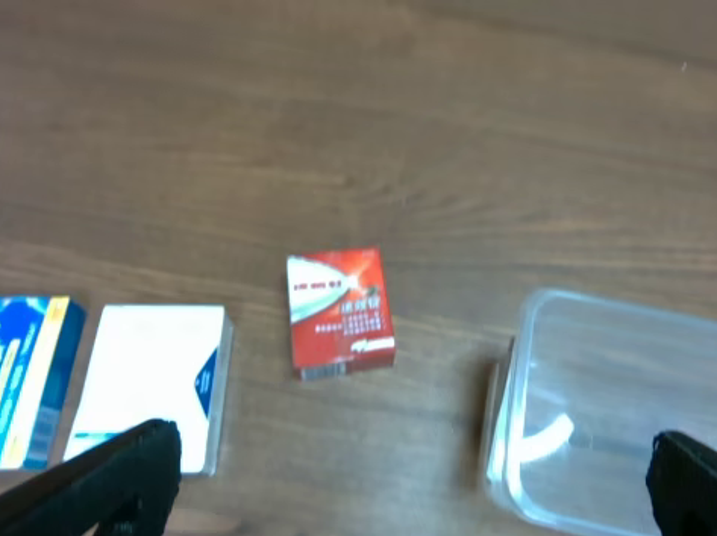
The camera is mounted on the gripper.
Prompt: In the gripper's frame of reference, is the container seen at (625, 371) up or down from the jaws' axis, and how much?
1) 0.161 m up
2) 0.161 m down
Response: 2

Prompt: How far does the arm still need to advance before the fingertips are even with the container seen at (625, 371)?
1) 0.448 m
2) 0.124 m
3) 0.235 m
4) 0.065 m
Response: 3

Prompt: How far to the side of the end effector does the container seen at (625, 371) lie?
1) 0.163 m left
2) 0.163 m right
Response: 2

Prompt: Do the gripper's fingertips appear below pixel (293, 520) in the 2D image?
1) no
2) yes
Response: 1

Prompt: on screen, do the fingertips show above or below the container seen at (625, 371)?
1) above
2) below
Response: 2

